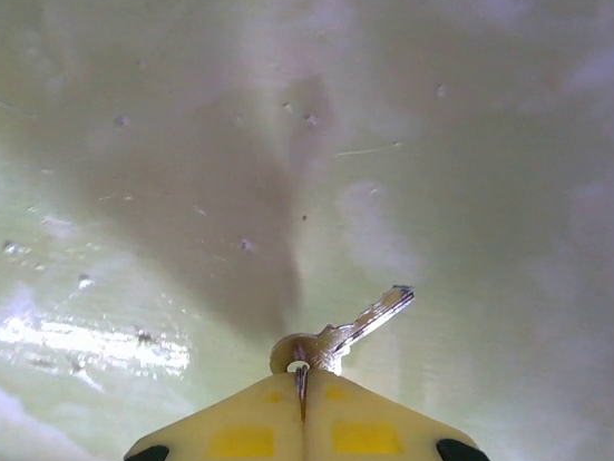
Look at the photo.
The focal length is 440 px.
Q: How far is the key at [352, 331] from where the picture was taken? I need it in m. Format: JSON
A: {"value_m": 0.100}
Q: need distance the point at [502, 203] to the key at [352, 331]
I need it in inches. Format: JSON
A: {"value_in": 1.7}
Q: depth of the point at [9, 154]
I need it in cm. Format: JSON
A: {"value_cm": 9.6}
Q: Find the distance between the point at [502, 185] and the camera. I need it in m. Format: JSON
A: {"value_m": 0.097}
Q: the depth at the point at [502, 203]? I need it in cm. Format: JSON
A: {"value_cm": 9.8}
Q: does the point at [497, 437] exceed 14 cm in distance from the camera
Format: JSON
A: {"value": false}
